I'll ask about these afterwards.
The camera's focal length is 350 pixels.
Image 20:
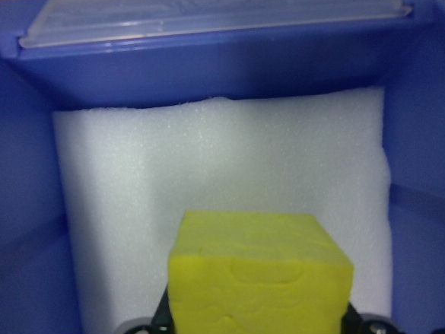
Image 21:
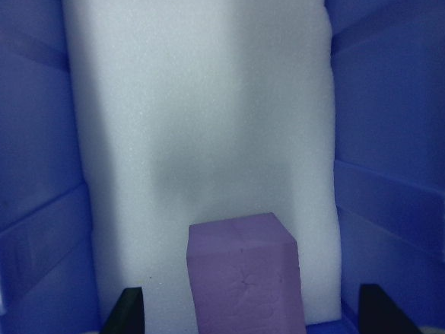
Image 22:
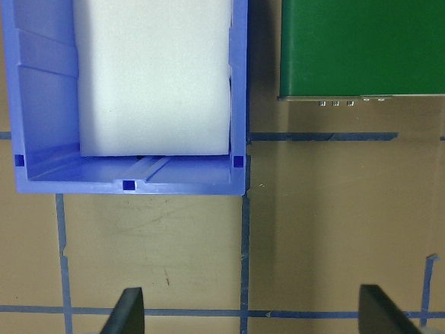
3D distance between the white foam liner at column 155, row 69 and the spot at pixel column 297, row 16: 15.9 centimetres.
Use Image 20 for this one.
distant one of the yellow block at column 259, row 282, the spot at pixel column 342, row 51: The spot at pixel column 342, row 51.
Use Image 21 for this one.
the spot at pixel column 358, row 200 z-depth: 21.3 centimetres.
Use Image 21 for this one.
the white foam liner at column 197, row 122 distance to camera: 23.1 centimetres.
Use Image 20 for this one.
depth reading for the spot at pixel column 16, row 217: 14.6 centimetres.
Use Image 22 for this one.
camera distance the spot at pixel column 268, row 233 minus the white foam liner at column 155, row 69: 6.4 centimetres.
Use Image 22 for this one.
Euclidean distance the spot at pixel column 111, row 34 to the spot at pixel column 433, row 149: 40.0 centimetres.
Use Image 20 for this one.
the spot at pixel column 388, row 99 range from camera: 17.8 centimetres.
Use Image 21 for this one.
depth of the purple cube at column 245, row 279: 18.4 centimetres.
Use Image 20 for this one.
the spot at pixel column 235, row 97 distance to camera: 18.3 centimetres.
